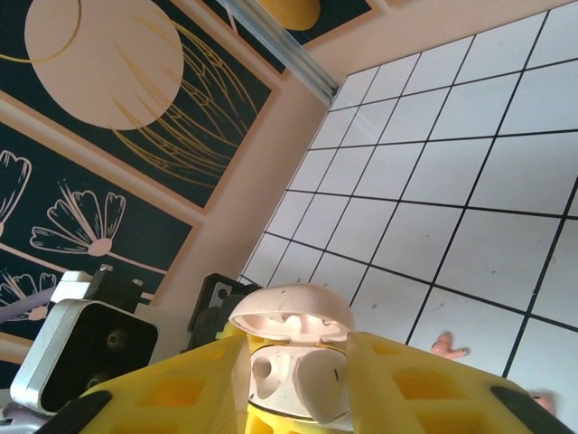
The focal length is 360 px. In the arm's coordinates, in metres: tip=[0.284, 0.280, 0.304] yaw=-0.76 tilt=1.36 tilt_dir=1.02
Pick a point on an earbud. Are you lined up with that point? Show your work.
Earbud: at (321, 375)
Where the gripper would land if it went straight down: (339, 372)
Error right in the image ≈ -0.006 m
Error up in the image ≈ 0.000 m
Image right, in the arm's axes = (cos(yaw), sin(yaw)) = (cos(-0.76), sin(-0.76)) = (0.725, -0.689)
Image up, in the arm's axes = (-sin(yaw), cos(yaw)) = (0.689, 0.725)
Move = error right × image right + error up × image up = -0.006 × (0.725, -0.689) + 0.000 × (0.689, 0.725) = (-0.004, 0.004) m
Target = tip + move = (0.284, 0.280) + (-0.004, 0.004) = (0.280, 0.284) m
Distance to move = √((-0.004)² + 0.004²) = 0.006 m
Lined up (within 0.02 m)? 0.006 < 0.02, so yes
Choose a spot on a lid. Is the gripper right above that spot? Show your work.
Lid: at (289, 316)
Where the gripper would land if it went straight down: (339, 372)
Error right in the image ≈ -0.011 m
Error up in the image ≈ 0.019 m
Image right, in the arm's axes = (cos(yaw), sin(yaw)) = (cos(-0.76), sin(-0.76)) = (0.725, -0.689)
Image up, in the arm's axes = (-sin(yaw), cos(yaw)) = (0.689, 0.725)
Move = error right × image right + error up × image up = -0.011 × (0.725, -0.689) + 0.019 × (0.689, 0.725) = (0.005, 0.021) m
Target = tip + move = (0.284, 0.280) + (0.005, 0.021) = (0.289, 0.301) m
Distance to move = √(0.005² + 0.021²) = 0.022 m
Lined up (within 0.02 m)? 0.022 ≥ 0.02, so no
